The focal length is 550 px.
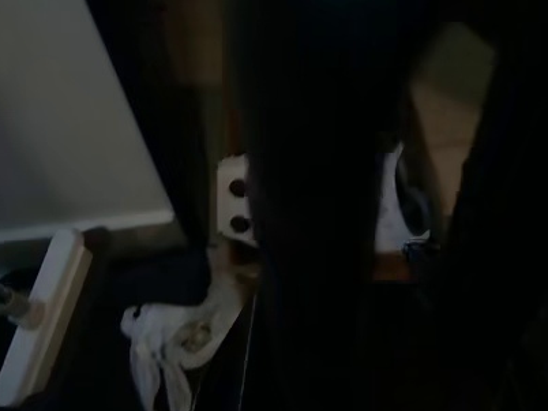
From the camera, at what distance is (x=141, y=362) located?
776 millimetres

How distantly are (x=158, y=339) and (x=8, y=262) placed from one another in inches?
10.85

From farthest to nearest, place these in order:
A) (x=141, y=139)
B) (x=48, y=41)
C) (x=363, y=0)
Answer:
(x=141, y=139) > (x=48, y=41) > (x=363, y=0)

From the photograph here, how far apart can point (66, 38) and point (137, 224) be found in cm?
31.5

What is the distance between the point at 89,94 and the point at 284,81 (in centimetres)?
58.6

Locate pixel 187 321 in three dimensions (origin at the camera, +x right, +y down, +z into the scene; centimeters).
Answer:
(-12.0, 15.9, 78.7)

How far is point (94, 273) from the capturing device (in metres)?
0.664

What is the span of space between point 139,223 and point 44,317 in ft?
0.745

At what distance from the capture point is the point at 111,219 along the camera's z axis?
2.707ft

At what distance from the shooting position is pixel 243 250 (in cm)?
69.5

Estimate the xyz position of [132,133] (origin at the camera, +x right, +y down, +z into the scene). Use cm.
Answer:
(-17.5, -9.0, 69.4)

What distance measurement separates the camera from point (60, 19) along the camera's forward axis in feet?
1.864

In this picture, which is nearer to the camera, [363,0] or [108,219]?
[363,0]

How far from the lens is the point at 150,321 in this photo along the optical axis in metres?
0.796

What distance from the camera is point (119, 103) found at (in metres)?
0.654

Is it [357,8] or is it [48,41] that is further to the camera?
[48,41]

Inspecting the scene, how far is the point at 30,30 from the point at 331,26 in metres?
0.559

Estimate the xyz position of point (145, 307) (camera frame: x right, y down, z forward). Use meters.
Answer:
(-0.182, 0.143, 0.809)

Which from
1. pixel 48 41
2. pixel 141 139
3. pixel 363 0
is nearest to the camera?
pixel 363 0

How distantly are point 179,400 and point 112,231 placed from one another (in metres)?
0.259

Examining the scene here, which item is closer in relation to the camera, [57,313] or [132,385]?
[57,313]

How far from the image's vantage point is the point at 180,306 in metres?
0.800

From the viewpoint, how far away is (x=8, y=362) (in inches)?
24.62
